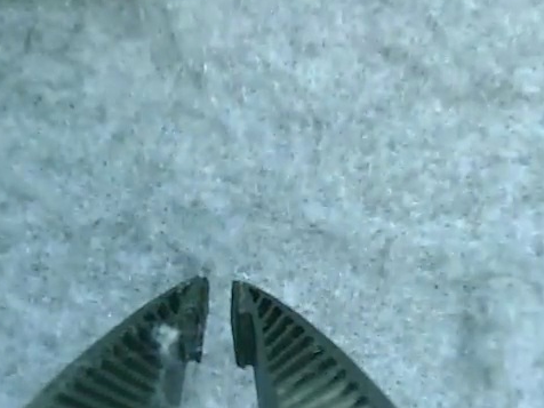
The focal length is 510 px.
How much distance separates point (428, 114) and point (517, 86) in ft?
0.089

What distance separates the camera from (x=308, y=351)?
10.0 cm

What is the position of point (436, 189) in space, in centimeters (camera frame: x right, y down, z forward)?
(4.4, -0.4, 14.1)

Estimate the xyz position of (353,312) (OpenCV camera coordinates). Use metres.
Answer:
(0.021, 0.028, 0.135)

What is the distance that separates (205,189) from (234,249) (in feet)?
0.058

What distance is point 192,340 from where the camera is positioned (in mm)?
106

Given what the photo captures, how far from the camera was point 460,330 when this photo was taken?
5.40 inches

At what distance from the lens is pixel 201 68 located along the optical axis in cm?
13.8

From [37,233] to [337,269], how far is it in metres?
0.078

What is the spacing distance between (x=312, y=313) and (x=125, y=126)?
0.070 metres

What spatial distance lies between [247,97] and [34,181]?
5.9 cm

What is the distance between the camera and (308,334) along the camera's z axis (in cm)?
10.5

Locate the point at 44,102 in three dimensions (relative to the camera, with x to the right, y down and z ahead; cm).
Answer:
(-6.0, -2.7, 13.3)

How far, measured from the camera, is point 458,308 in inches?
5.43

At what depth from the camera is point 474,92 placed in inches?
5.73

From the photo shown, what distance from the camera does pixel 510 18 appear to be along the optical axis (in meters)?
0.149

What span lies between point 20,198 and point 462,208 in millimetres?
116

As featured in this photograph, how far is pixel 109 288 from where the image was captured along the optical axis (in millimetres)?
130
